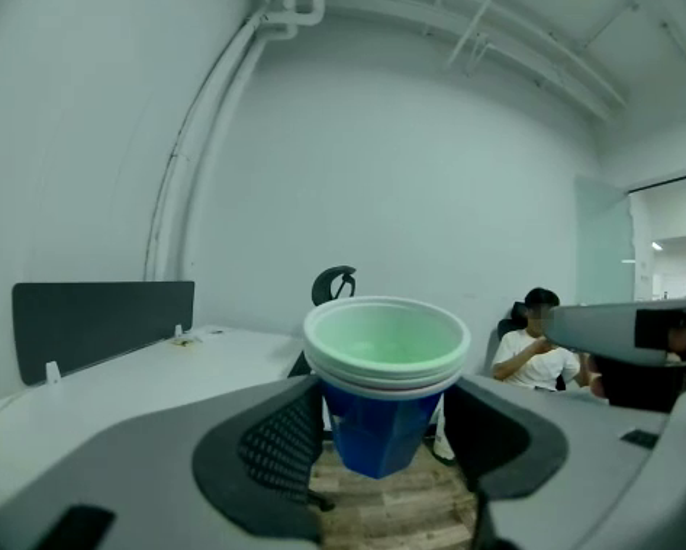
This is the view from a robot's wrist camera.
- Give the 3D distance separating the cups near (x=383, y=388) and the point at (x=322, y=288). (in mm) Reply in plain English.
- Straight-line distance, the cups near (x=383, y=388) to the point at (x=322, y=288): 671 mm.
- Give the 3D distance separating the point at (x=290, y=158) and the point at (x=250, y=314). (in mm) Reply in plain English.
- Straight-line distance, the point at (x=290, y=158) to the point at (x=250, y=314): 923 mm.
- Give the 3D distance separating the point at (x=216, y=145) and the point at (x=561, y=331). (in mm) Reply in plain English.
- Straight-line distance, the point at (x=216, y=145) to the point at (x=561, y=331): 1490 mm.
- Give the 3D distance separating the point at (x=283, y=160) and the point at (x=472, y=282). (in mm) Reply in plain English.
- Straight-line distance, the point at (x=283, y=160) to the point at (x=472, y=282): 1431 mm.
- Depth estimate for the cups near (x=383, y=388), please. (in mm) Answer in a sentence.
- In this image, the depth of the cups near (x=383, y=388) is roughly 65 mm.
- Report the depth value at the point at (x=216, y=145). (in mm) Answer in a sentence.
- The range from the camera to the point at (x=216, y=145) is 1070 mm.
